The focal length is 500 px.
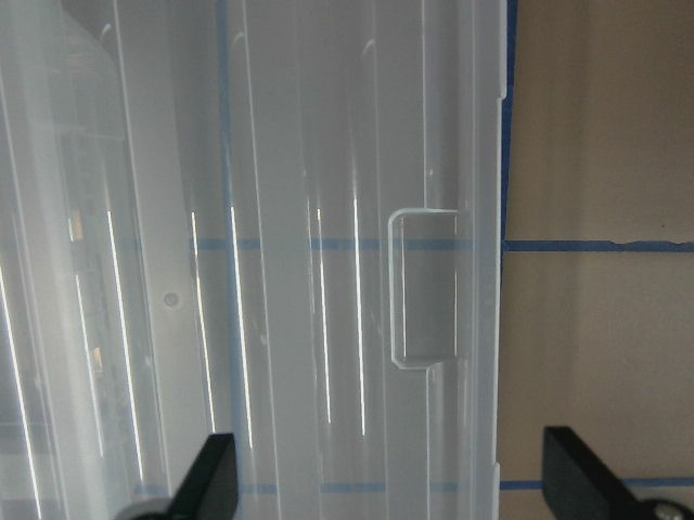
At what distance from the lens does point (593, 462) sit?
4.81 inches

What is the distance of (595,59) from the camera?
425mm

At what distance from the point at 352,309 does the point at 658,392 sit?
30.7cm

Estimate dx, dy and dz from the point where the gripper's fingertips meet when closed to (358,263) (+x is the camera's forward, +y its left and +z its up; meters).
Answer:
(0.290, 0.004, 0.054)

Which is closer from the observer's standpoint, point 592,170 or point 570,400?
point 592,170

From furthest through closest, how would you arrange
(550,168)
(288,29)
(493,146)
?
(550,168)
(288,29)
(493,146)

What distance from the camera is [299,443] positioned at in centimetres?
48.1

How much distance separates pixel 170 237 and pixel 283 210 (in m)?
0.101

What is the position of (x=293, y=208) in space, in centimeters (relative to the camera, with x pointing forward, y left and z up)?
(43.9, 4.9, 4.5)

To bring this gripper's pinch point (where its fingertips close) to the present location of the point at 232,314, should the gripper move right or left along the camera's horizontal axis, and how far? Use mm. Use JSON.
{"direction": "left", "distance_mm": 117}

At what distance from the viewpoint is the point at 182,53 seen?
41.3 centimetres

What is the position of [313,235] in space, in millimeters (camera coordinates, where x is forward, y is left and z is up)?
(444, 31, 22)

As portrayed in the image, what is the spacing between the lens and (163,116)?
0.421 m

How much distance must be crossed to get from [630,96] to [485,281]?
288 mm

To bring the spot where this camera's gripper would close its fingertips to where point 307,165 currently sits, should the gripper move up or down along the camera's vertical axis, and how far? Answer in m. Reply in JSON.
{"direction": "up", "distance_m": 0.139}

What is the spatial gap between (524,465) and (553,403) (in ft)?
0.227

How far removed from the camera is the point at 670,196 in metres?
0.449

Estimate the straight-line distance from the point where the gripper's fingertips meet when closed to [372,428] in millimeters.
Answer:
337

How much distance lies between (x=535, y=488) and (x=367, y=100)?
1.328ft

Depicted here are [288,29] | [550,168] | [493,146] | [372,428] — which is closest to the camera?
[493,146]

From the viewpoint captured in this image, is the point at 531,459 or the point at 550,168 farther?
the point at 531,459

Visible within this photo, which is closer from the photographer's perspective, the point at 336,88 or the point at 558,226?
the point at 336,88

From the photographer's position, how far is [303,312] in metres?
0.457

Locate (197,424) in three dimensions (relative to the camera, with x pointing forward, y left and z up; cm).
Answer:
(47.3, 14.2, -15.4)

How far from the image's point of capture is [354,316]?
45.9 centimetres

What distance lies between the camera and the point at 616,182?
0.445m

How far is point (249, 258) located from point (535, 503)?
370mm
